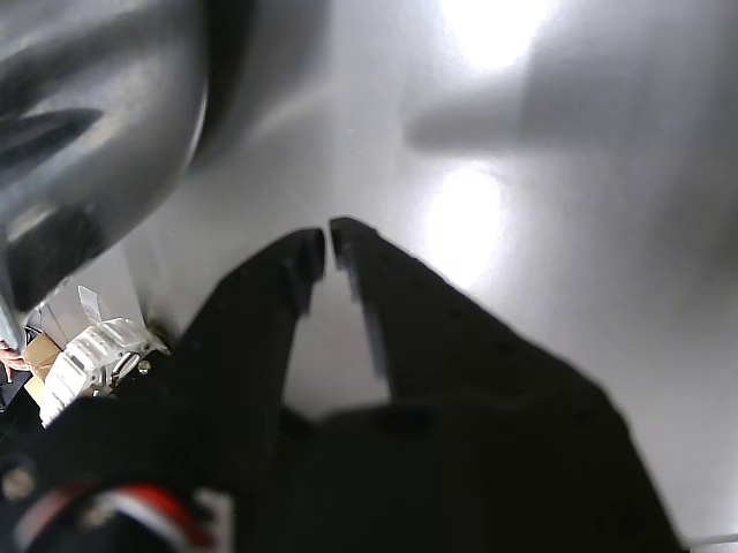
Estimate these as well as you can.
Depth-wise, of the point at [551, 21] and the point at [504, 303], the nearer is the point at [551, 21].
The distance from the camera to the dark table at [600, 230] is 12.1 cm.
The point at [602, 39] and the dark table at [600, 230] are 5.3 cm apart.
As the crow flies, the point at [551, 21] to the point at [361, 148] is 7.1 cm.
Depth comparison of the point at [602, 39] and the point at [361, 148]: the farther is the point at [361, 148].
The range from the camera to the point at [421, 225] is 15.3 cm.
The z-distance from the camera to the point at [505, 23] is 10.1 cm.
